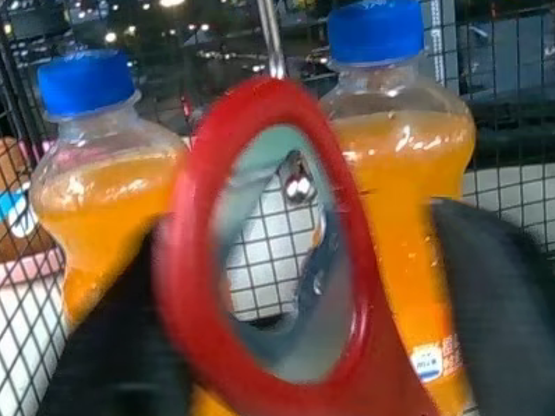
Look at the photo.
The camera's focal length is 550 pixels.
Distance, point (71, 154) to point (426, 152), in centimeters? Leave out the unit. 11.5
Where in the image do you see the red bottle opener, and how far from the camera (in centimeters)? (384, 402), 11.1cm
Estimate the distance from the camera to point (201, 211). I need it in centimeters. Leave out the unit. 6.8
